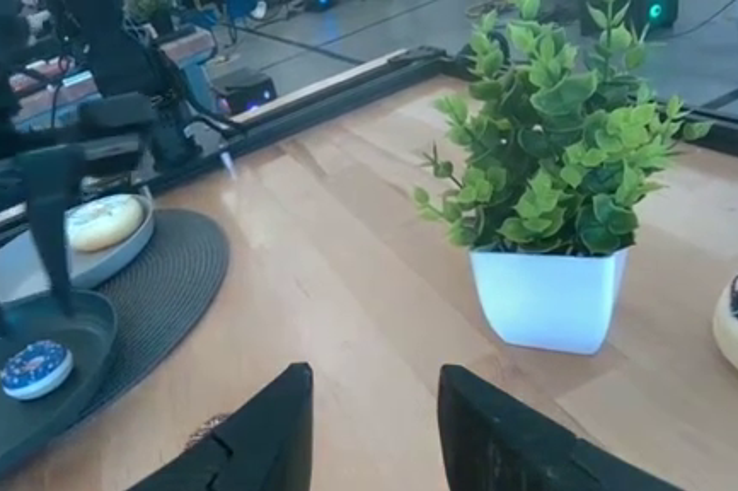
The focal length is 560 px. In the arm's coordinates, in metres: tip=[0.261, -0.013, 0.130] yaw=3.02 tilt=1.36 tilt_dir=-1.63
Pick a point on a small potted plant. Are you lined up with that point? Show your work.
Small potted plant: pixel (559, 154)
Going straight down, the gripper lands: below the picture
Offset right in the picture ≈ 0.082 m
Offset up in the picture ≈ 0.144 m
Picture right, in the arm's axes = (cos(yaw), sin(yaw)) = (cos(3.02), sin(3.02)) = (-0.993, 0.121)
Picture up, in the arm's axes = (-sin(yaw), cos(yaw)) = (-0.121, -0.993)
Move = offset right · picture right + offset up · picture up = 0.082 · (-0.993, 0.121) + 0.144 · (-0.121, -0.993) = (-0.099, -0.133) m
New position = tip + move = (0.261, -0.013) + (-0.099, -0.133) = (0.162, -0.146) m
Distance to move = √((-0.099)² + (-0.133)²) = 0.166 m
Lined up (within 0.02 m)? 0.166 ≥ 0.02, so no
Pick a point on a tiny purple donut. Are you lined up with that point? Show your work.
Tiny purple donut: pixel (36, 369)
Going straight down, the gripper lands: below the picture
Offset right in the picture ≈ -0.253 m
Offset up in the picture ≈ 0.213 m
Picture right, in the arm's axes = (cos(yaw), sin(yaw)) = (cos(3.02), sin(3.02)) = (-0.993, 0.121)
Picture up, in the arm's axes = (-sin(yaw), cos(yaw)) = (-0.121, -0.993)
Move = offset right · picture right + offset up · picture up = -0.253 · (-0.993, 0.121) + 0.213 · (-0.121, -0.993) = (0.225, -0.242) m
New position = tip + move = (0.261, -0.013) + (0.225, -0.242) = (0.486, -0.255) m
Distance to move = √(0.225² + (-0.242)²) = 0.330 m
Lined up (within 0.02 m)? 0.330 ≥ 0.02, so no
